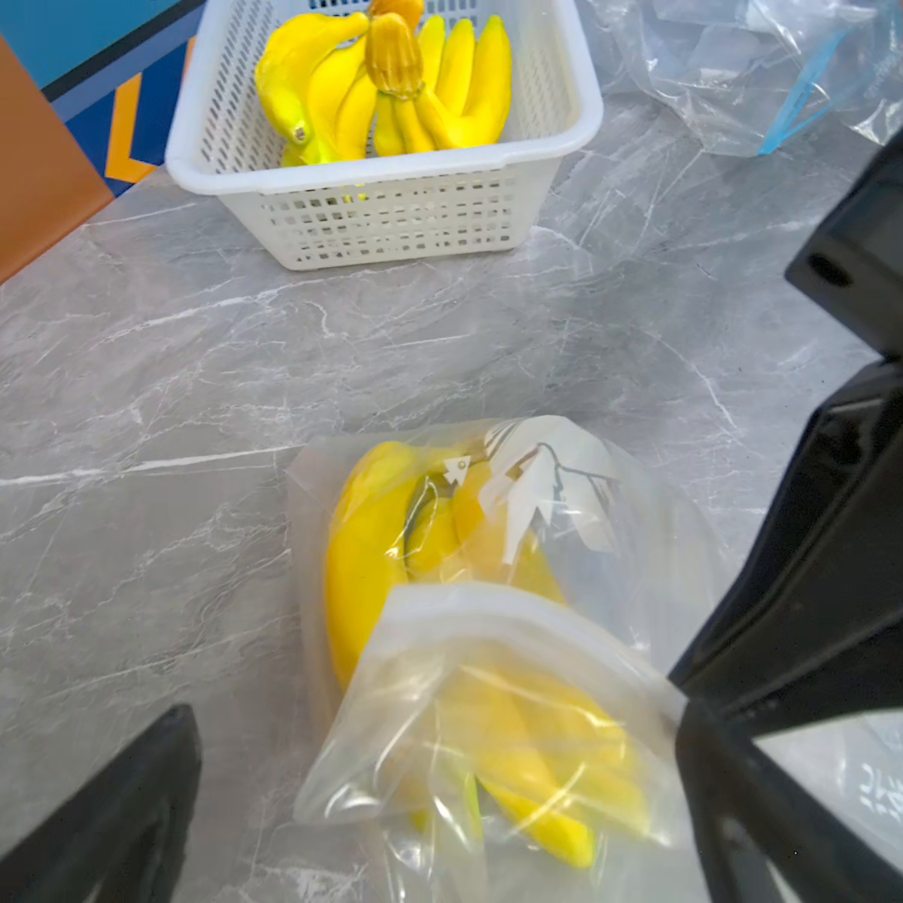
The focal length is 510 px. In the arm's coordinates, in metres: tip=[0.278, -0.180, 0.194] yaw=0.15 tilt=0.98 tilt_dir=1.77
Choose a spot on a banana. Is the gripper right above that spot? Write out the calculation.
Banana: pixel (460, 126)
Spot straight below the gripper: (473, 737)
Offset right in the image ≈ 0.005 m, ignoring height (the point only appears left of the landing spot because of the viewpoint)
Offset up in the image ≈ 0.370 m
Image right, in the arm's axes = (cos(yaw), sin(yaw)) = (cos(0.15), sin(0.15)) = (0.989, 0.149)
Image up, in the arm's axes = (-sin(yaw), cos(yaw)) = (-0.149, 0.989)
Move = offset right × image right + offset up × image up = 0.005 × (0.989, 0.149) + 0.370 × (-0.149, 0.989) = (-0.050, 0.367) m
Goal = tip + move = (0.278, -0.180) + (-0.050, 0.367) = (0.228, 0.187) m
Length of the move = √((-0.050)² + 0.367²) = 0.370 m
Lined up (within 0.02 m)? 0.370 ≥ 0.02, so no
